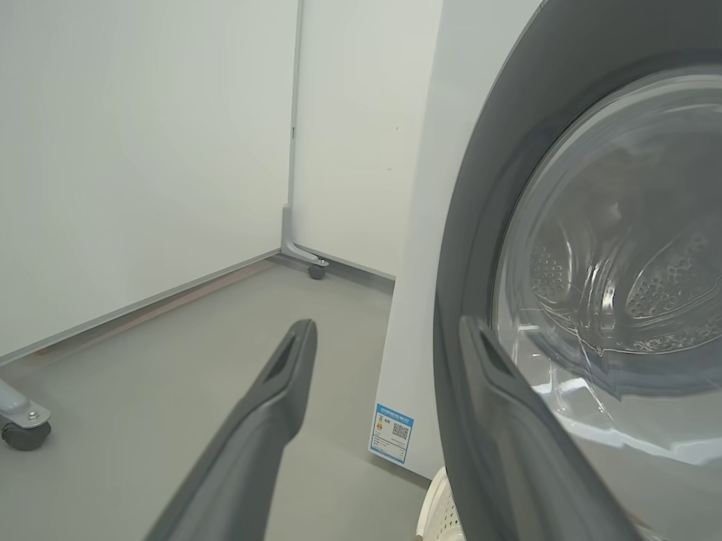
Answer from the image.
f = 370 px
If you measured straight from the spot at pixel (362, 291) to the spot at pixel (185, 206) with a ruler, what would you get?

567 mm

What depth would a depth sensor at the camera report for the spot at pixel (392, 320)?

543 mm

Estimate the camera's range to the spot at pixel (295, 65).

1066 mm

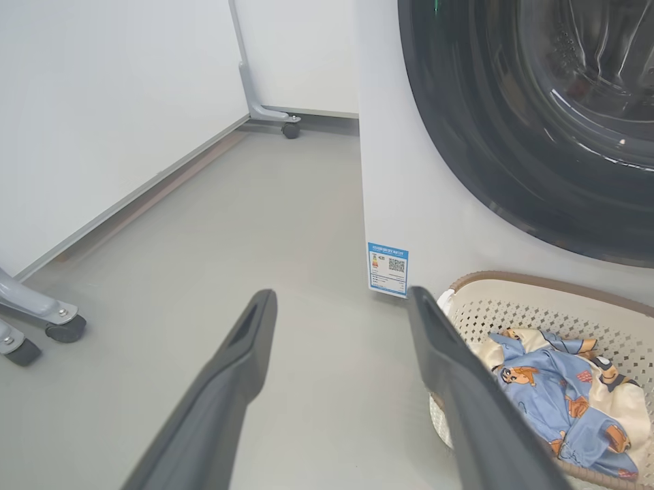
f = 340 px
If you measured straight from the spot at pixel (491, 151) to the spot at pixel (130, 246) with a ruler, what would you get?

790 mm

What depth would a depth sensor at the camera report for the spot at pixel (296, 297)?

639 mm

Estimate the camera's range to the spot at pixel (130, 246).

807 mm

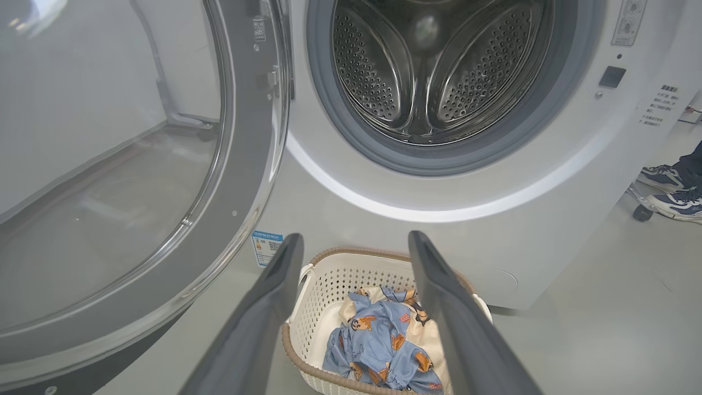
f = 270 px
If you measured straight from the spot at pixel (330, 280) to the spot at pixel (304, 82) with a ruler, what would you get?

347 mm

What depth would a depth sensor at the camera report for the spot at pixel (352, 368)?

408 mm

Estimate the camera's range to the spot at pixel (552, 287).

628 mm

